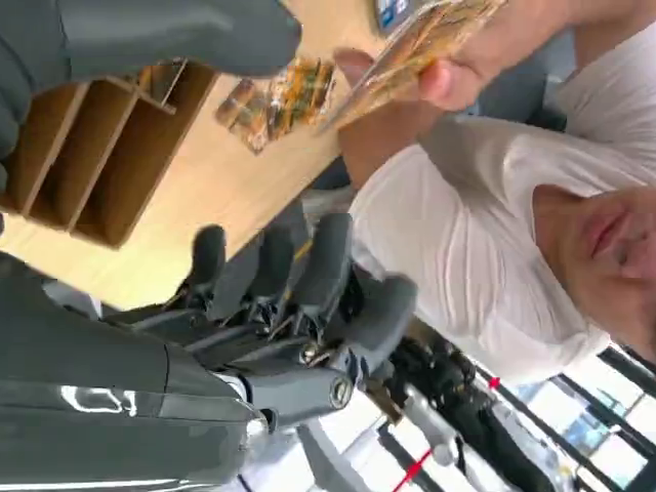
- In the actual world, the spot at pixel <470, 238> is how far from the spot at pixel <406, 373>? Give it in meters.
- roughly 1.368 meters
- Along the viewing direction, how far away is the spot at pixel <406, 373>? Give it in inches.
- roughly 68.9 inches
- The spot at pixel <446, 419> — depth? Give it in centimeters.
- roughly 158.6 centimeters
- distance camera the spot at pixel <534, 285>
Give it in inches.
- roughly 18.7 inches
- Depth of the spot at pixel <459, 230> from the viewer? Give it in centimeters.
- roughly 49.2 centimeters
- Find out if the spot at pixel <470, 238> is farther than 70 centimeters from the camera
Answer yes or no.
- no
